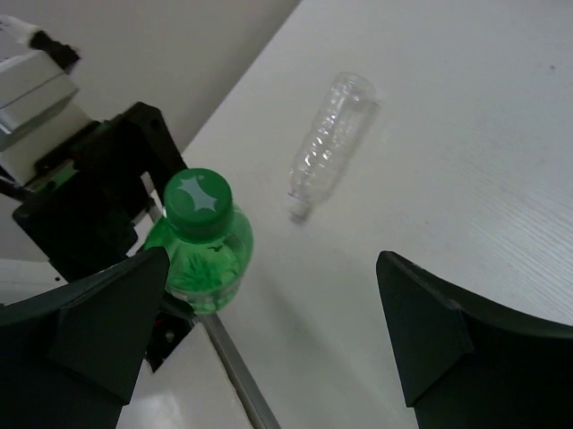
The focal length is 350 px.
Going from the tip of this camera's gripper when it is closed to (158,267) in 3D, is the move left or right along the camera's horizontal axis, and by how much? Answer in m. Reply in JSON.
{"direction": "left", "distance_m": 0.045}

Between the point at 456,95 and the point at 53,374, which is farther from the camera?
the point at 456,95

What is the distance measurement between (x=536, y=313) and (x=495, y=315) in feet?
1.047

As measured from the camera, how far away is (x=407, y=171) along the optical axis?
457 millimetres

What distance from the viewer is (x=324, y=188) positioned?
52.4 cm

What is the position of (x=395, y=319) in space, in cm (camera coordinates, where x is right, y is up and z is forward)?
(3.9, -3.6, 12.4)

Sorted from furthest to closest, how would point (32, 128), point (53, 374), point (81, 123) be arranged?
1. point (81, 123)
2. point (32, 128)
3. point (53, 374)

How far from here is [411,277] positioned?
110 millimetres

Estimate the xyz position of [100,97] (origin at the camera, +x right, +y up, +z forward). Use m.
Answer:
(-0.352, 0.231, 0.657)

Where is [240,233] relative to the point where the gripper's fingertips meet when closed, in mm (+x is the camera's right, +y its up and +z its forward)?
(-21, 8, 59)

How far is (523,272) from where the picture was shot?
34.5cm

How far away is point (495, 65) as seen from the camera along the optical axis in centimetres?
43.7

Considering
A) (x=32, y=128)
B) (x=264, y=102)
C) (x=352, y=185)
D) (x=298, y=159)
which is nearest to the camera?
(x=32, y=128)

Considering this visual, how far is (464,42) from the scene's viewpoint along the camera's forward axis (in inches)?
18.69

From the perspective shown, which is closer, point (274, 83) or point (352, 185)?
point (352, 185)

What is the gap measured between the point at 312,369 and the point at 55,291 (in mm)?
393

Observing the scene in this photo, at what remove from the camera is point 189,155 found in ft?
2.511

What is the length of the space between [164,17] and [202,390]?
636mm

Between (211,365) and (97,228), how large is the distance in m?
0.337

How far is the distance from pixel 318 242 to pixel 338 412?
21.3 centimetres

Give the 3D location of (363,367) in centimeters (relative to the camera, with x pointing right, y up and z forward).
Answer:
(8.9, -17.0, 40.0)

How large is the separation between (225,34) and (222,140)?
0.215 metres

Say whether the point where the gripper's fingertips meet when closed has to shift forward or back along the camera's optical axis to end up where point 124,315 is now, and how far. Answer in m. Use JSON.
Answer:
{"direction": "back", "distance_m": 0.040}

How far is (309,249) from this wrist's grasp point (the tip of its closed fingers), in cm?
35.5

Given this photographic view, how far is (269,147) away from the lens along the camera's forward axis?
0.628 m

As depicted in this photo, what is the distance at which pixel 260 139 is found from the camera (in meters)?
0.649

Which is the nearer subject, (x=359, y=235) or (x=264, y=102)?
(x=359, y=235)
